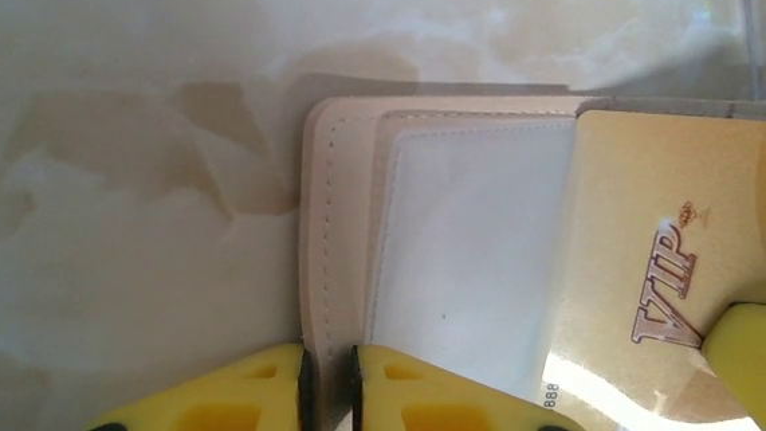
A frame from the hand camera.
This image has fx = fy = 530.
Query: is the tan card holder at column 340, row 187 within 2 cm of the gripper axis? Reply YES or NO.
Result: NO
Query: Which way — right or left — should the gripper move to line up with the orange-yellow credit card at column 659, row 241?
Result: right
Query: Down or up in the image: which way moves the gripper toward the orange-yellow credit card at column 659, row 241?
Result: up
